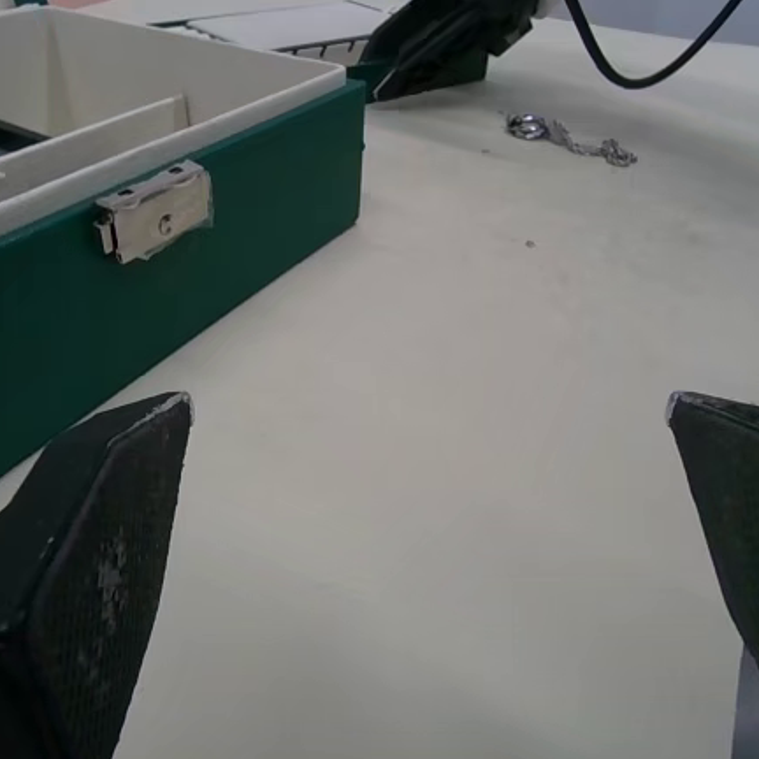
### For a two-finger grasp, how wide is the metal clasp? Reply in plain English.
The width across the metal clasp works out to 1.8 cm.

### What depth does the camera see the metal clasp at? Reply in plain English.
The metal clasp is at a depth of 17.8 cm.

